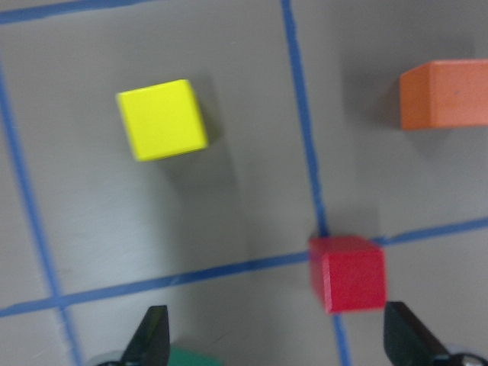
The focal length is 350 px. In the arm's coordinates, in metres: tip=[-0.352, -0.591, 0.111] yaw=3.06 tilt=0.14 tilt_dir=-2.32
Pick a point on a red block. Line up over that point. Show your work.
Red block: pixel (348, 276)
Spot straight below the gripper: (248, 253)
Error right in the picture ≈ 0.066 m
Error up in the picture ≈ -0.009 m
Picture right, in the arm's axes = (cos(yaw), sin(yaw)) = (cos(3.06), sin(3.06)) = (-0.997, 0.082)
Picture up, in the arm's axes = (-sin(yaw), cos(yaw)) = (-0.082, -0.997)
Move = error right × picture right + error up × picture up = 0.066 × (-0.997, 0.082) + (-0.009) × (-0.082, -0.997) = (-0.065, 0.014) m
Goal = tip + move = (-0.352, -0.591) + (-0.065, 0.014) = (-0.417, -0.577) m
Distance to move = √((-0.065)² + 0.014²) = 0.066 m
Lined up to begin with (within 0.02 m)? 0.066 ≥ 0.02, so no
